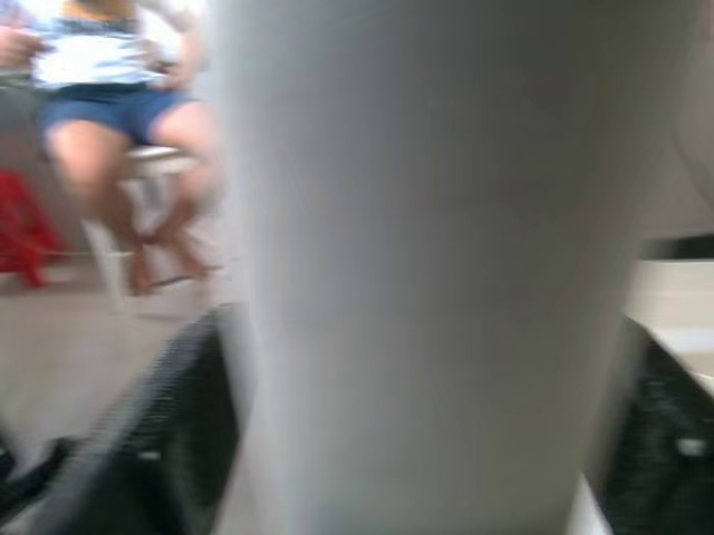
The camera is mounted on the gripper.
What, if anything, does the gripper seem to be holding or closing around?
It seems to have a smooth, pale grey object with a rounded shape between its black fingers.
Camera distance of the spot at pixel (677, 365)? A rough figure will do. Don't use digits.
seven centimetres
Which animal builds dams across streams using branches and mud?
Beavers build dams across streams using branches and mud.
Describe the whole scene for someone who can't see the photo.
A smooth, pale grey object fills the middle of this blurry photo, with dark gripper parts on either side of it near the bottom. In the background at the upper left, a barefoot person in blue shorts and a light top sits on a white seat. A red item that looks like a stool stands at the left edge on a pale floor.
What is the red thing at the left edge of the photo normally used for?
It looks like a stool, which is normally used for sitting on.
